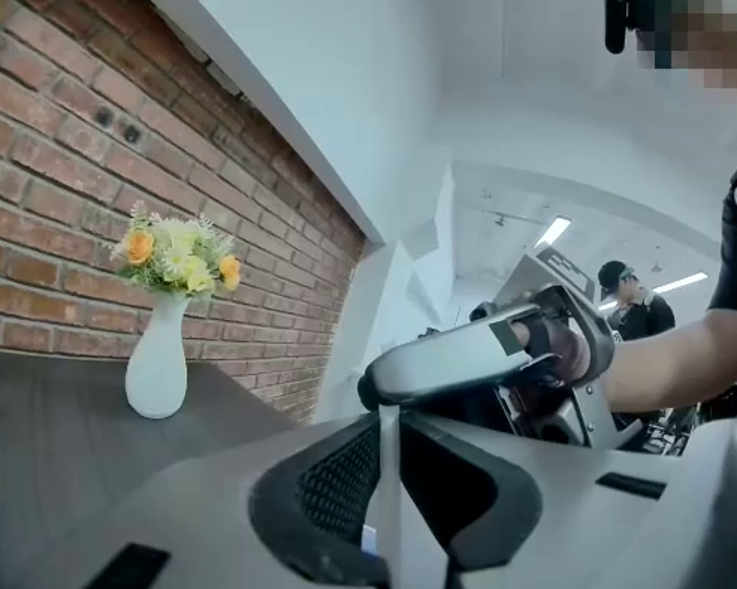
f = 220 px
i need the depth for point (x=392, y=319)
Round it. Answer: 1.4 meters.
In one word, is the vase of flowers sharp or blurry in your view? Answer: Sharp
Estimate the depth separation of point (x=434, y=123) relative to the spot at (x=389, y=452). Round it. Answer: 1.3 meters.
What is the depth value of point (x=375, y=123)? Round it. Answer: 0.8 meters.
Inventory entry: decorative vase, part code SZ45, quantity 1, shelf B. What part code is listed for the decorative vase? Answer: The part code listed for the decorative vase is SZ45.
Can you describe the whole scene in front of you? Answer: A white vase of yellow, orange and white flowers stands on a dark surface beside a red brick wall. Dark gripper jaws are in the foreground, with someone's arm and hand at a device on the right. Farther back, a person in a dark cap and dark top is in a white room with bright ceiling lights.
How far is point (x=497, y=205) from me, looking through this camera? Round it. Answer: 2.8 meters.
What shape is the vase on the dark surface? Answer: Rounded at the bottom with a narrower neck
